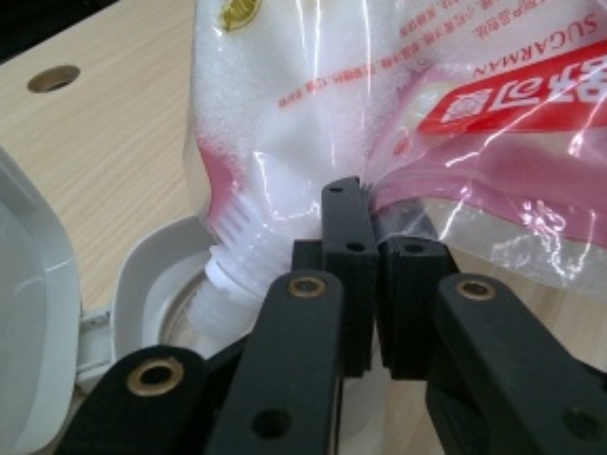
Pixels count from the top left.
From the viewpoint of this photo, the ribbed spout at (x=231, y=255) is 5.1 in away.
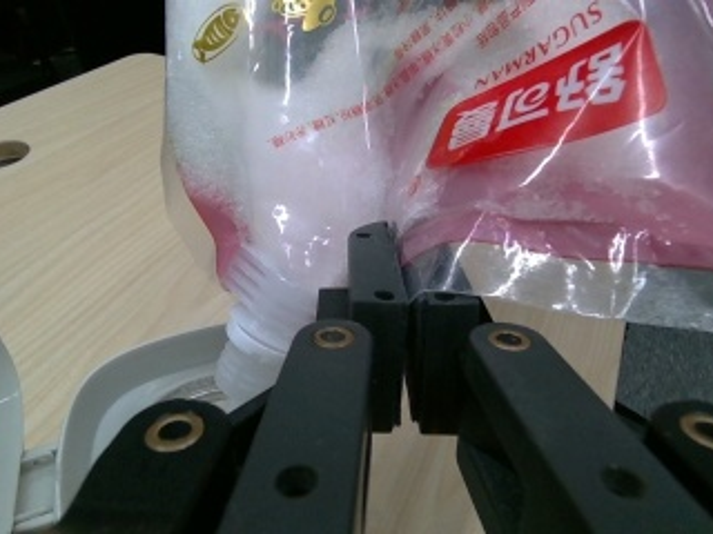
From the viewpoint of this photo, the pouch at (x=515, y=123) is 3.9 in away.
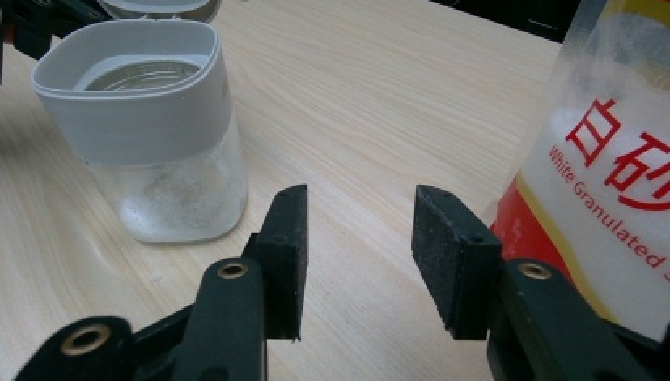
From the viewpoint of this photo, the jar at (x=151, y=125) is 5.7 in away.
